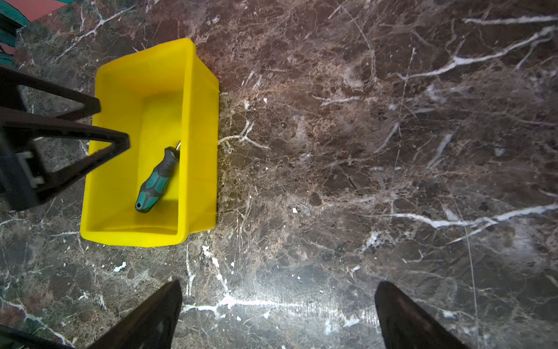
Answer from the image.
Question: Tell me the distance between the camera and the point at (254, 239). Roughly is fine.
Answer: approx. 269 mm

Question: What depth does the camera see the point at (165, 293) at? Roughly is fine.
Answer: approx. 84 mm

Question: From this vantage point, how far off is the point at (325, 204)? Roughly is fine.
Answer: approx. 246 mm

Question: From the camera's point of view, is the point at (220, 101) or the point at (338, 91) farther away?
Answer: the point at (220, 101)

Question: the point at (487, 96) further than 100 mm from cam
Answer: yes

